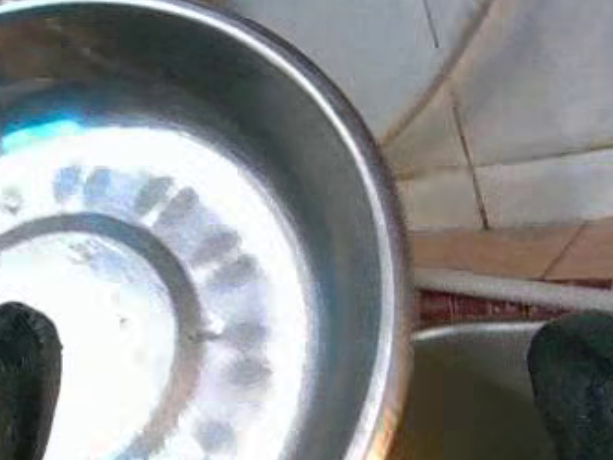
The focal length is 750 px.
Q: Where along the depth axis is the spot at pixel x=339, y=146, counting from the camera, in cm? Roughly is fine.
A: around 15 cm
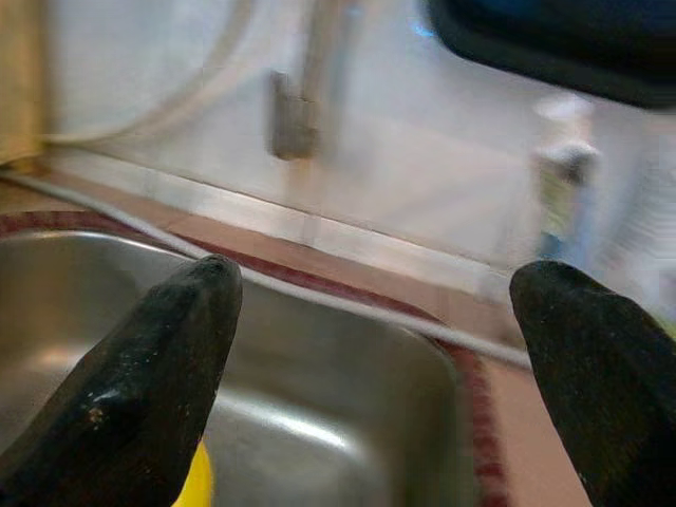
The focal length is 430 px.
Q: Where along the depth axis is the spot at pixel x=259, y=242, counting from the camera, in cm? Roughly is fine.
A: around 43 cm
